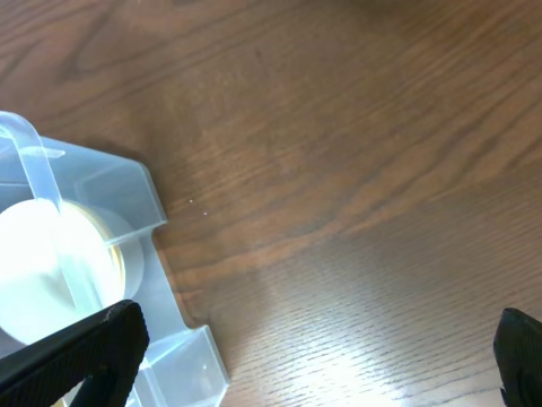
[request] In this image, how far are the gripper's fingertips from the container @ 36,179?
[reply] 20.5cm
